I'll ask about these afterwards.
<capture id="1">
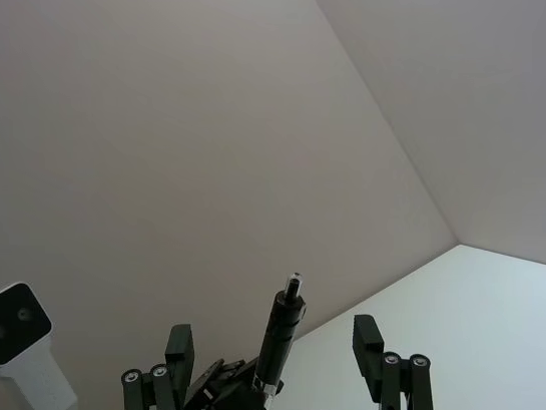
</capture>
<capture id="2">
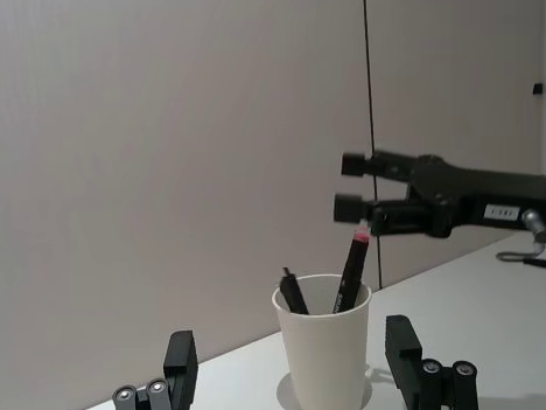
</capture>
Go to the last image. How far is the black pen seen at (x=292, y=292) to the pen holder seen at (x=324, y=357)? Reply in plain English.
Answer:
The distance separating the black pen seen at (x=292, y=292) and the pen holder seen at (x=324, y=357) is roughly 0.06 meters.
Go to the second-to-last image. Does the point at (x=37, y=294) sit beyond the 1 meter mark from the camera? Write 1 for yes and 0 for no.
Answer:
0
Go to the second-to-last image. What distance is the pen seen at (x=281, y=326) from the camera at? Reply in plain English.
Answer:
In camera coordinates, the pen seen at (x=281, y=326) has a depth of 0.15 meters.
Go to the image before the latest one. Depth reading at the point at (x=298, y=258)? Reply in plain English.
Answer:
The camera sees the point at (x=298, y=258) at a depth of 0.75 meters.
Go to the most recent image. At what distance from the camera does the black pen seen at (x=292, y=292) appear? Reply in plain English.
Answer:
The image puts the black pen seen at (x=292, y=292) at a depth of 0.41 meters.
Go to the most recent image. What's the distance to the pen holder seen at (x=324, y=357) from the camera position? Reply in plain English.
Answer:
The camera depth at the pen holder seen at (x=324, y=357) is 0.39 meters.
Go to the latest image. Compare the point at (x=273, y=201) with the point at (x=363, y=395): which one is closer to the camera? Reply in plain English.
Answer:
Of the point at (x=363, y=395) and the point at (x=273, y=201), the one nearer the lens is the point at (x=363, y=395).
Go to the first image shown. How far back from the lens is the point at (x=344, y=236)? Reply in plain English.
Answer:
By my estimate, the point at (x=344, y=236) is 0.76 meters from the camera.
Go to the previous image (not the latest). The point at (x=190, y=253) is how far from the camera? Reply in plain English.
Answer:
The range from the camera to the point at (x=190, y=253) is 0.73 meters.
